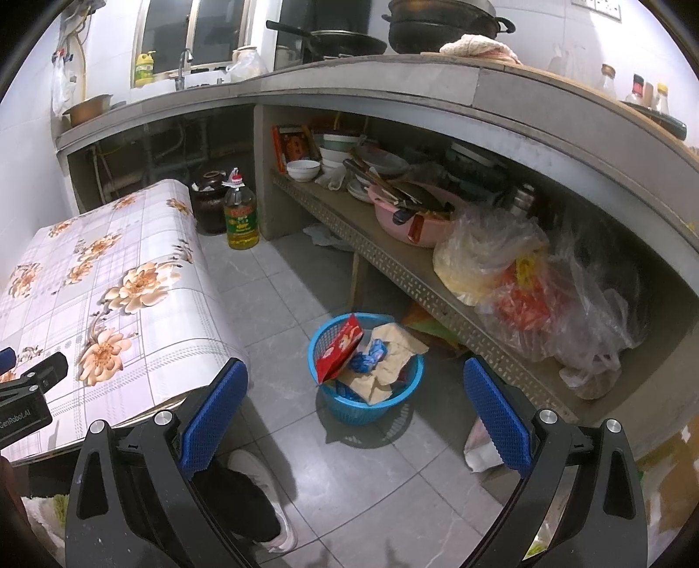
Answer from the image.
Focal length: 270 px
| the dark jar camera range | 1133 mm |
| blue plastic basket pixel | [404, 393] |
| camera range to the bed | Not visible |
